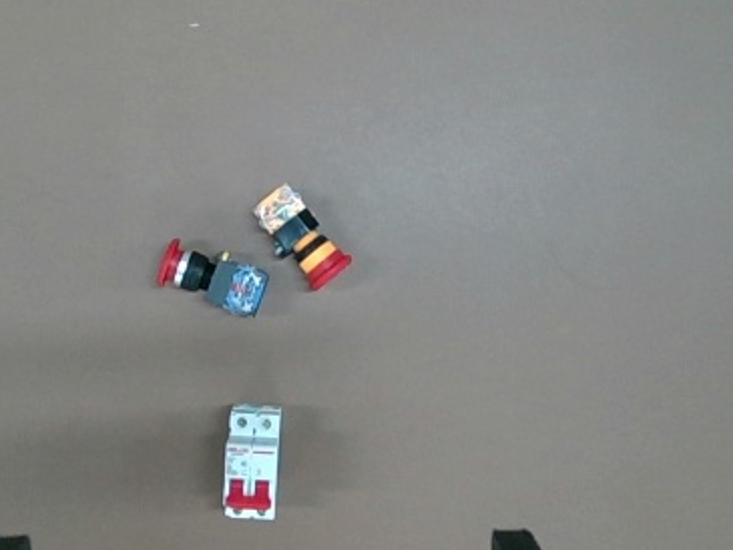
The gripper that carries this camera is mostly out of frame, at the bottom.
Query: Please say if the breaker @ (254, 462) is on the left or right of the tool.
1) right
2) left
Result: 2
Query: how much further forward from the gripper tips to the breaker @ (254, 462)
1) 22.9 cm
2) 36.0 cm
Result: 2
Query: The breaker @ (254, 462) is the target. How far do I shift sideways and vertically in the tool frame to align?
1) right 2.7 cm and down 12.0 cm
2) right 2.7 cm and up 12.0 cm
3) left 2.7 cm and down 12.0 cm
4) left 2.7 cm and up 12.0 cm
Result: 3
